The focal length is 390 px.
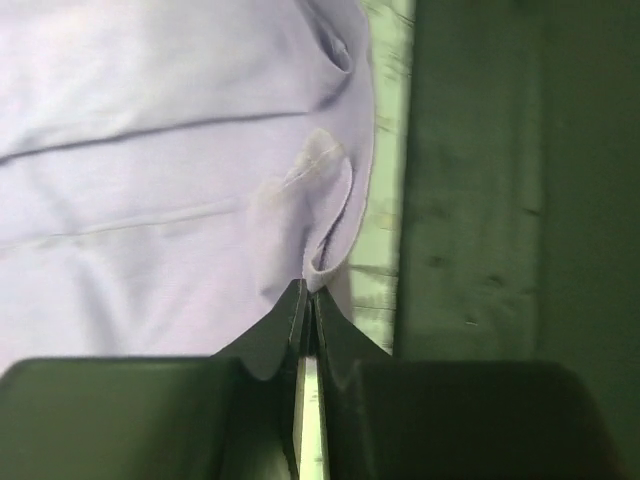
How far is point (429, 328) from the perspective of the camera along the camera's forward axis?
0.617 ft

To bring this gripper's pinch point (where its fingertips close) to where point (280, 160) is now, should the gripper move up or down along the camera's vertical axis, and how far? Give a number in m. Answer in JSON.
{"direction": "up", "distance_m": 0.062}

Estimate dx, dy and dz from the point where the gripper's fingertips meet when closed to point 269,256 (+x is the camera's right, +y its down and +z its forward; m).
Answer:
(-0.019, -0.012, 0.042)

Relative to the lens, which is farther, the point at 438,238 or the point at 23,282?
the point at 23,282

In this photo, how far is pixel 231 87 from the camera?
21.6 cm

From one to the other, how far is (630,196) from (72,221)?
0.946 ft

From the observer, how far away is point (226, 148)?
0.698 ft

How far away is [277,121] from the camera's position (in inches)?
8.28

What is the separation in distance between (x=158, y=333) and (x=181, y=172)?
0.287ft

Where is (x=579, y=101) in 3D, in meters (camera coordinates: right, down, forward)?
(0.131, -0.069, 0.189)

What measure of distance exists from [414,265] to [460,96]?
0.089 m

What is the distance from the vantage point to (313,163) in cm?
19.3

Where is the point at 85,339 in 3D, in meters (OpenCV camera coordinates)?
(-0.124, 0.052, 0.212)

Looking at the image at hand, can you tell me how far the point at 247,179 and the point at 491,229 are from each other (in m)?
0.126

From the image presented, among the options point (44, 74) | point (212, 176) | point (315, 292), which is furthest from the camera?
point (44, 74)

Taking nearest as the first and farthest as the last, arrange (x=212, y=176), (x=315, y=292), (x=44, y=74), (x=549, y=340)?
(x=315, y=292) → (x=549, y=340) → (x=212, y=176) → (x=44, y=74)

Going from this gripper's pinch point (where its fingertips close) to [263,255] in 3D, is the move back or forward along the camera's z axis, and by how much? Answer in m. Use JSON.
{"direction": "forward", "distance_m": 0.046}

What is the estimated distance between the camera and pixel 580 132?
0.615ft

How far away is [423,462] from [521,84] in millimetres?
214

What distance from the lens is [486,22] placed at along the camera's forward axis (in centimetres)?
20.0

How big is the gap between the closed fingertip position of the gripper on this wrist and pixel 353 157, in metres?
0.072

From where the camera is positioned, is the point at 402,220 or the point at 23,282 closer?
the point at 402,220

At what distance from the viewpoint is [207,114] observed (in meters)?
0.216

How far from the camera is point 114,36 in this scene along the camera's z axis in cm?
23.0

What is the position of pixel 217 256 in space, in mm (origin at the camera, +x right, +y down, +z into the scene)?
(-50, 7, 207)

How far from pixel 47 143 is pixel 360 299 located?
0.201 metres

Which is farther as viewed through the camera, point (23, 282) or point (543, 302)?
point (23, 282)
